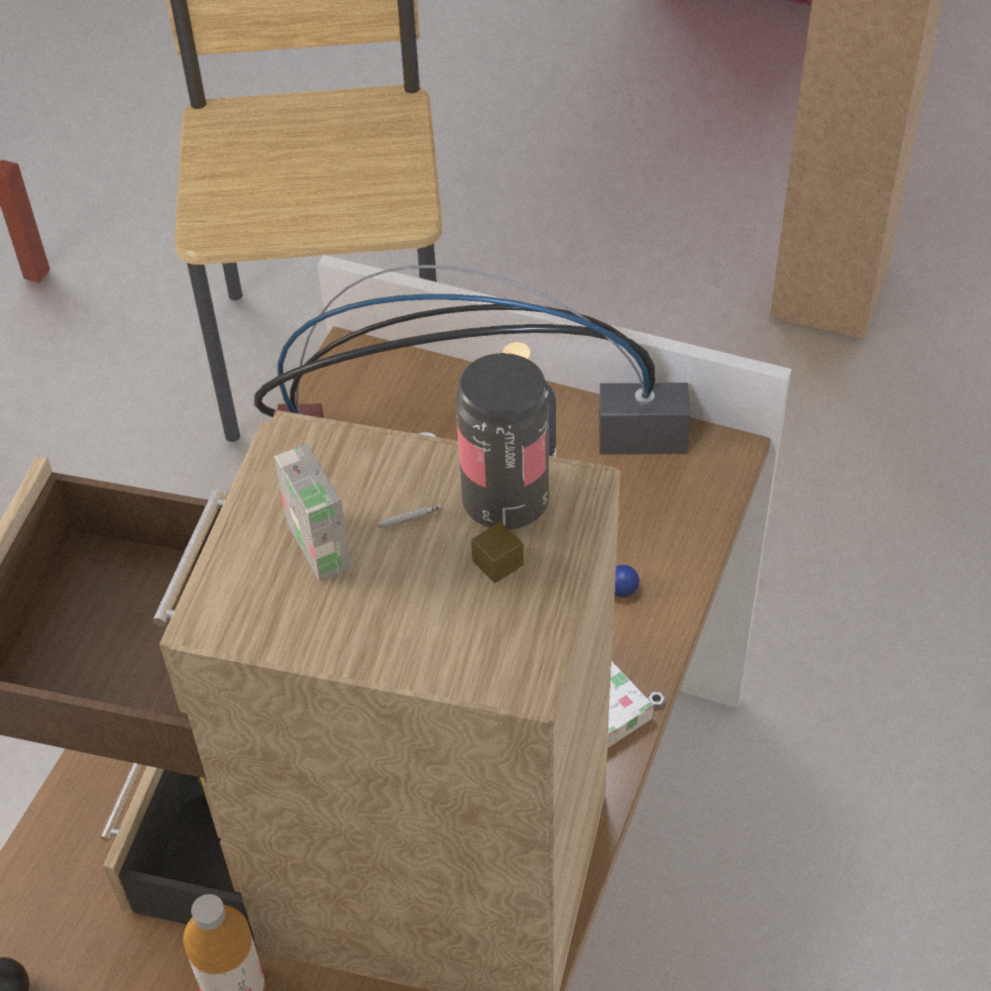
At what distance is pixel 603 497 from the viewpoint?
4.696ft

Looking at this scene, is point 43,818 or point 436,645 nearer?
point 436,645

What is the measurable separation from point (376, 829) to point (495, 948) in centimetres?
21.3

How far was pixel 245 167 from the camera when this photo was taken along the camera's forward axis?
2874mm

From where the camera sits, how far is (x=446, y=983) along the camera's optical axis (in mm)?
1699

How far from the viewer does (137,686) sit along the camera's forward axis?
157.6 cm

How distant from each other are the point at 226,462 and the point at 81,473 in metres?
0.261

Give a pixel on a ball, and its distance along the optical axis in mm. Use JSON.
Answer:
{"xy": [625, 581], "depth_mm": 2013}

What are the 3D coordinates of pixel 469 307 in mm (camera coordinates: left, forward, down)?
(32, 2059, -229)

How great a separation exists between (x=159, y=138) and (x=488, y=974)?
8.146ft

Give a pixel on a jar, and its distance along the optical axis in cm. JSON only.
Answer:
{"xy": [503, 440], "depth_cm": 132.0}

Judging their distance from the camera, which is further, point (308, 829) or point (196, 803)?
point (196, 803)

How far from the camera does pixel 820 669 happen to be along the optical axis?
2.730 meters

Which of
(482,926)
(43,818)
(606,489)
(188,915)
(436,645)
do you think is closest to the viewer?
(436,645)

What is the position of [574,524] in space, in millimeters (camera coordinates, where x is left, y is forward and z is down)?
(-66, 1413, 25)

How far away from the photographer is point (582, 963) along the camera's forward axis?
2413 millimetres

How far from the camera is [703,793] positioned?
2588 mm

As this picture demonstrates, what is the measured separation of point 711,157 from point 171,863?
2.243 meters

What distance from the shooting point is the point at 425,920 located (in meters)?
1.600
